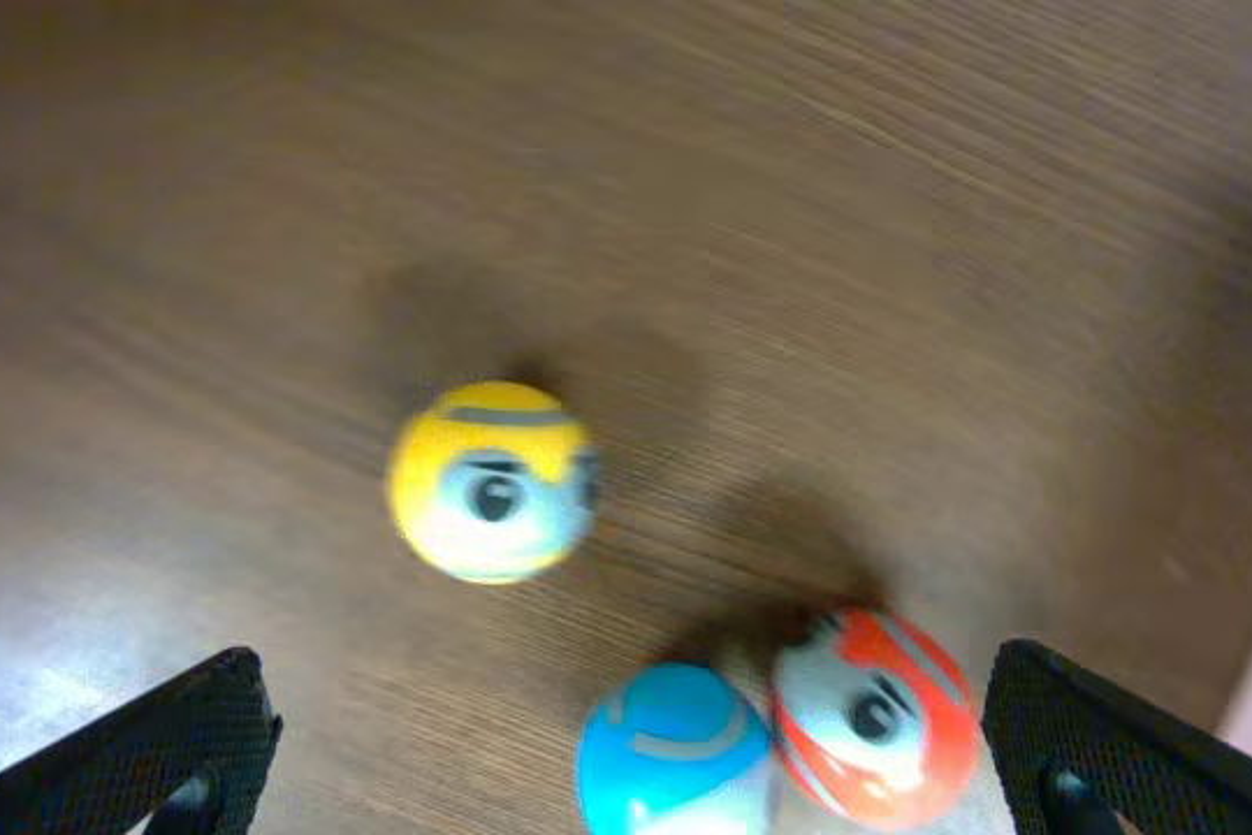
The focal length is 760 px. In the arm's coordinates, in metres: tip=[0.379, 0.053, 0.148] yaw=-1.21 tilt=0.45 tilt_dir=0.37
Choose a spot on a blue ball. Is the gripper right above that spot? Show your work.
Blue ball: at (673, 745)
Going straight down, the gripper lands at: (635, 517)
Gap right in the picture ≈ 0.011 m
Gap up in the picture ≈ -0.055 m
Picture right, in the arm's axes = (cos(yaw), sin(yaw)) = (cos(-1.21), sin(-1.21)) = (0.353, -0.936)
Picture up, in the arm's axes = (-sin(yaw), cos(yaw)) = (0.936, 0.353)
Move = gap right × picture right + gap up × picture up = 0.011 × (0.353, -0.936) + (-0.055) × (0.936, 0.353) = (-0.048, -0.030) m
Goal = tip + move = (0.379, 0.053) + (-0.048, -0.030) = (0.331, 0.023) m
Length of the move = √((-0.048)² + (-0.030)²) = 0.057 m
Lined up (within 0.02 m)? 0.057 ≥ 0.02, so no
